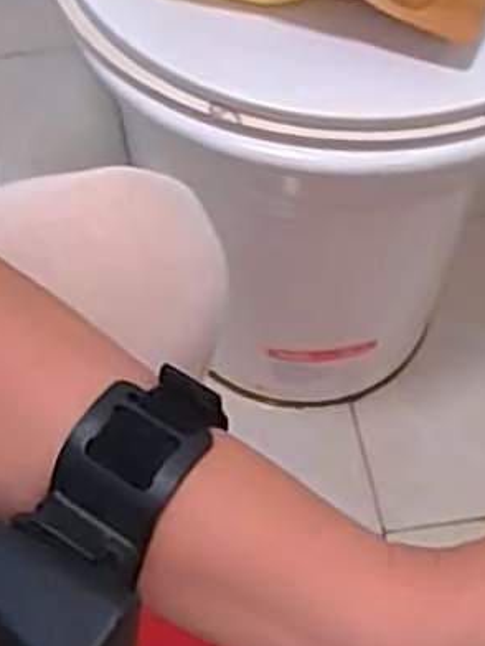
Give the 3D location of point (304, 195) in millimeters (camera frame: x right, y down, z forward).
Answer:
(40, -84, 683)

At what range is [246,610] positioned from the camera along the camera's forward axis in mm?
297

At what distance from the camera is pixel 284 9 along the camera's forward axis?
56.5cm

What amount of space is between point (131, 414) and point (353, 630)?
0.289 feet

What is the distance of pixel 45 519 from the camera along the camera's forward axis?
303 mm

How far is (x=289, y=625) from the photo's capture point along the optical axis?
29.2 centimetres

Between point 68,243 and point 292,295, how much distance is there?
14.86 inches

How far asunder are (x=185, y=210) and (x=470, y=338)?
0.626 meters

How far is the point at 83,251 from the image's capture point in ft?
1.294

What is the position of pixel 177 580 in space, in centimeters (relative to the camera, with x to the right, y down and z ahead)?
(-1.9, 7.6, 30.2)

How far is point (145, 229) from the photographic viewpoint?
40.6cm

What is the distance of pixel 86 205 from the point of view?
40.3cm

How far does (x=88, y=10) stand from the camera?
0.577 meters

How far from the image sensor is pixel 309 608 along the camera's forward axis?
288mm

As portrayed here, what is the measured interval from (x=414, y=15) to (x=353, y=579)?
0.343 meters

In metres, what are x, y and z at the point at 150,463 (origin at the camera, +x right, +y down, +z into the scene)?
(-0.027, 0.041, 0.300)
